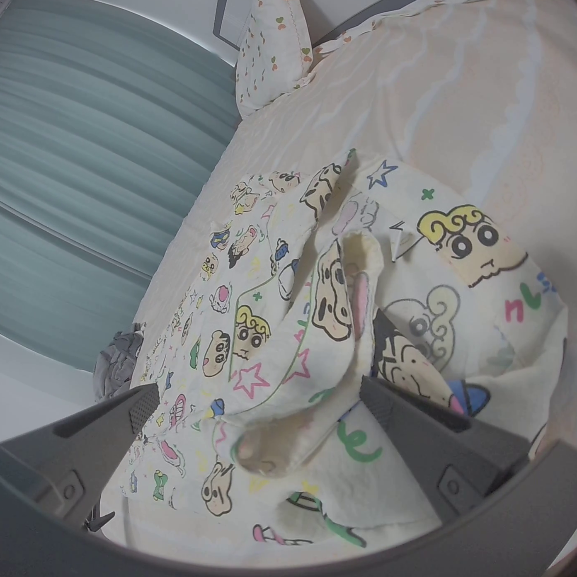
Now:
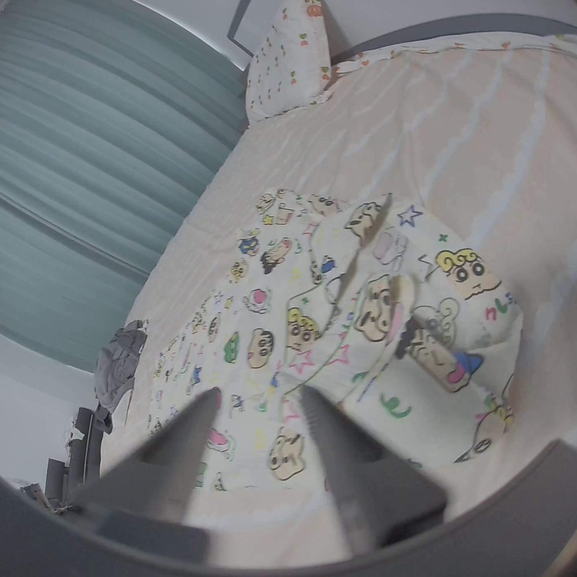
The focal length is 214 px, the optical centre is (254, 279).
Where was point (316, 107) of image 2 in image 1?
[299, 91]
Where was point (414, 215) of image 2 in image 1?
[386, 172]
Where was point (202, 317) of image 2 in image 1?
[179, 318]
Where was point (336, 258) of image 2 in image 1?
[289, 241]
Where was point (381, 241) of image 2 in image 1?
[344, 212]
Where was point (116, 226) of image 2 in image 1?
[118, 231]
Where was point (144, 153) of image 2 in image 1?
[141, 156]
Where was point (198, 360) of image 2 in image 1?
[172, 364]
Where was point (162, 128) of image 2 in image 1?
[158, 130]
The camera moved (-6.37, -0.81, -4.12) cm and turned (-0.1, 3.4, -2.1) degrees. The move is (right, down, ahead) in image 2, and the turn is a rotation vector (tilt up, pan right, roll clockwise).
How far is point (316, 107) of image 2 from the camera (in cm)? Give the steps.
Match in image 1: (299, 91)
Lens distortion: too large to triangulate
Depth by eye ≈ 49.0 cm
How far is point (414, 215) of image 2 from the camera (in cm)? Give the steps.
Match in image 1: (386, 172)
Lens distortion: too large to triangulate
Depth by eye ≈ 16.3 cm
